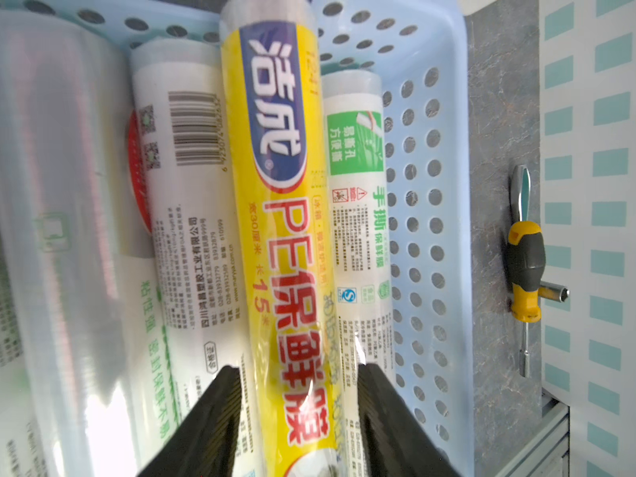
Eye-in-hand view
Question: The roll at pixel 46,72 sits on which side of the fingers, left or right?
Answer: It's left for the roll at pixel 46,72.

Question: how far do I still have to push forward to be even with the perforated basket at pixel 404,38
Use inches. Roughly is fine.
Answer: About 4 in, forward only.

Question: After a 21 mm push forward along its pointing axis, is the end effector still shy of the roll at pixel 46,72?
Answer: Yes

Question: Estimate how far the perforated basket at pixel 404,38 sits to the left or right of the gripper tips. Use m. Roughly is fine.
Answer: From here, 0.05 m right.

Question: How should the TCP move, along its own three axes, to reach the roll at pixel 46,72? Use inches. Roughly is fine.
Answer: Shift 3 in left, 4 in up and 2 in forward.

